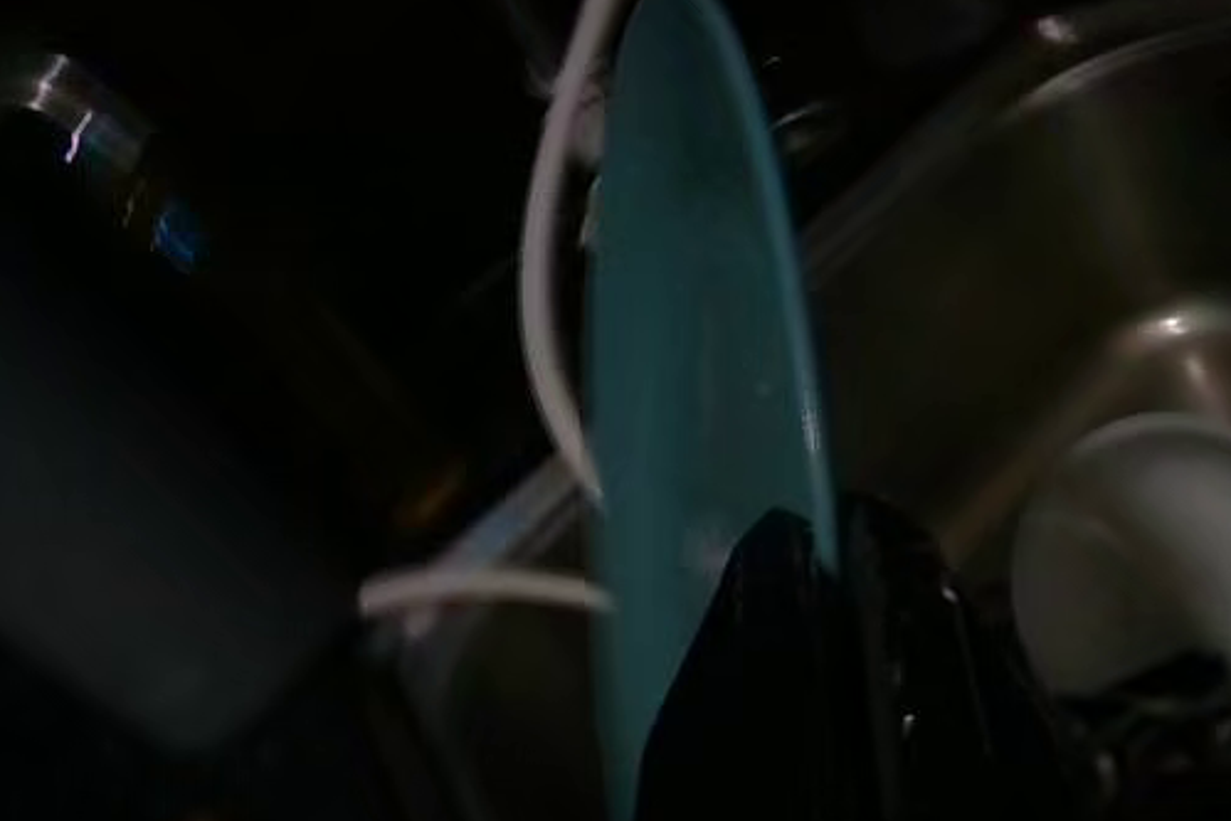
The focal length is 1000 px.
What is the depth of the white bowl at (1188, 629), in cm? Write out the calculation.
Actual size ≈ 15.2 cm
Opposite edges: (1154, 415), (1210, 768)
Size in pixels = sqrt((1210 - 1154)^2 + (768 - 415)^2) = 357 px
Depth = focal length * actual size / size in pixels = 1000 * 15.2 / 357 = 42.6 cm
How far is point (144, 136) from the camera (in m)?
0.391
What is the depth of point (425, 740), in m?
0.374
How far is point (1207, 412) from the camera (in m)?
0.557
